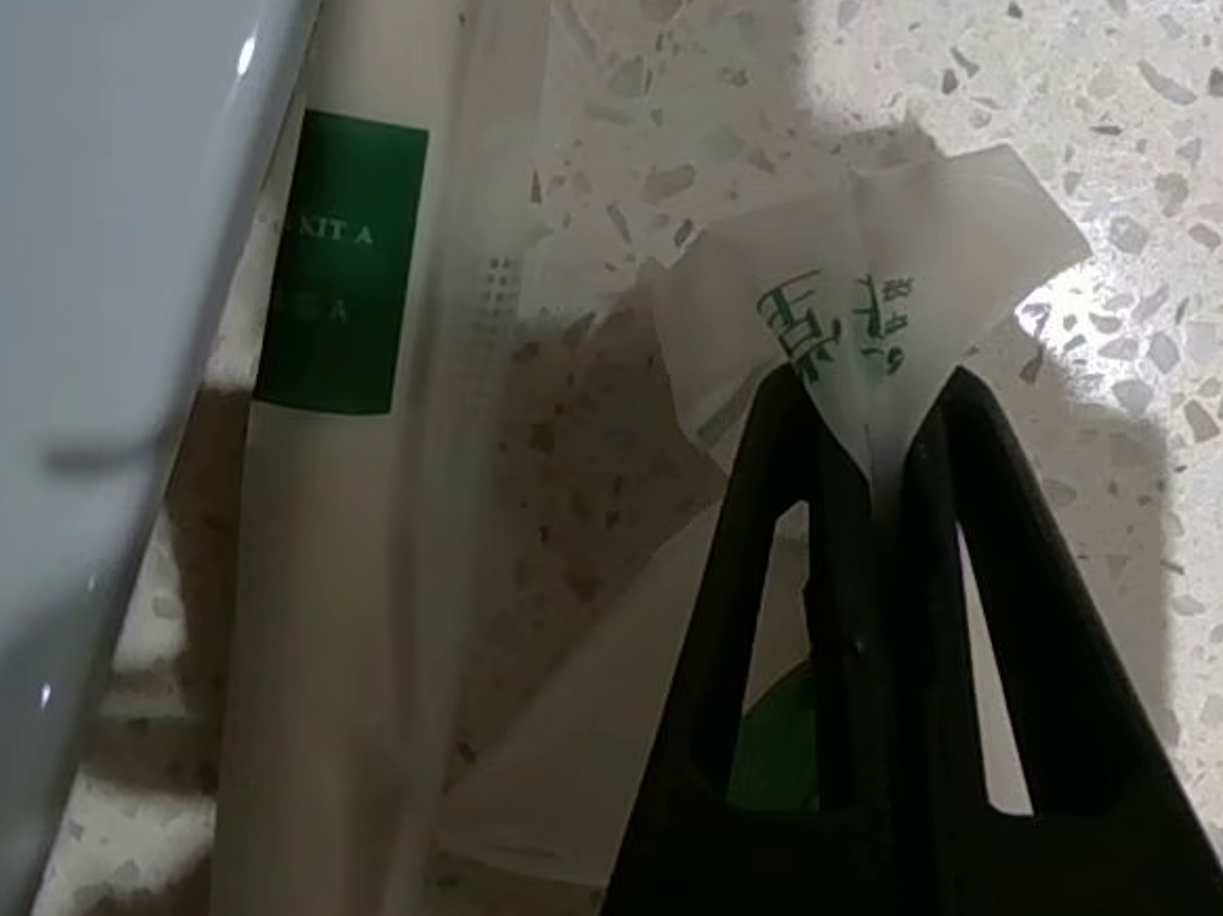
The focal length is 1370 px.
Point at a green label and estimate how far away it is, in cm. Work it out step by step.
Pixel: (341, 276)
Opposite edges: (321, 410), (366, 119)
Apparent size = sqrt((366 - 321)**2 + (410 - 119)**2) = 294 px
Real size ~ 2.8 cm
Distance = focal length * real size / apparent size = 1370 * 2.8 / 294 = 13.0 cm
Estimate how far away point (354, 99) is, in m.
0.12
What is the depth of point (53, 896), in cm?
16.8
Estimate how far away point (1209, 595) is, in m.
0.16
